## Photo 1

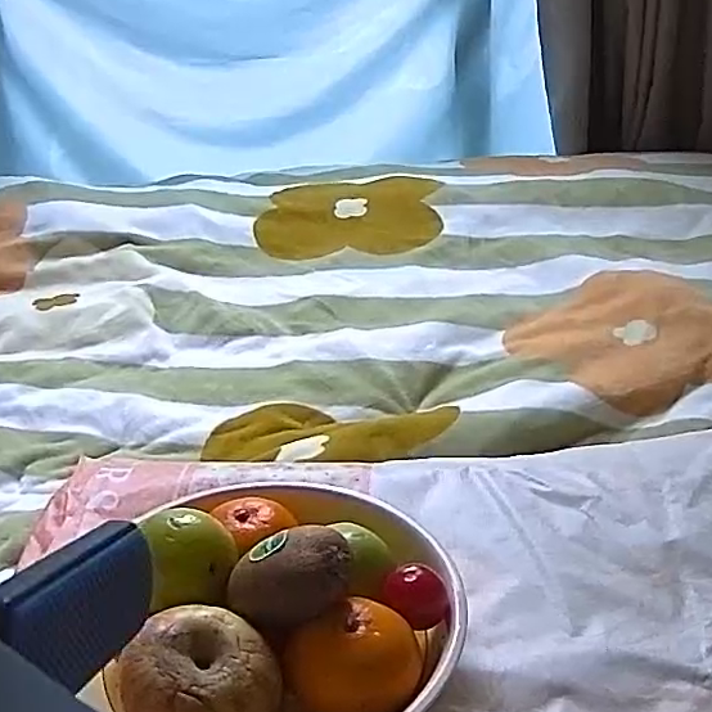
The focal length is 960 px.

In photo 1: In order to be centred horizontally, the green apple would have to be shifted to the right.
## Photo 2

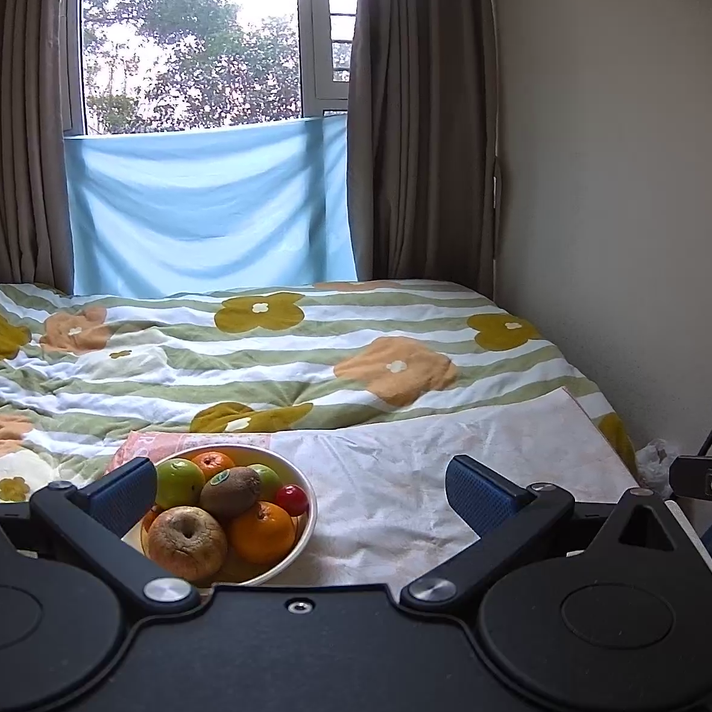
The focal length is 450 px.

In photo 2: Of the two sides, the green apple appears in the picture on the left.
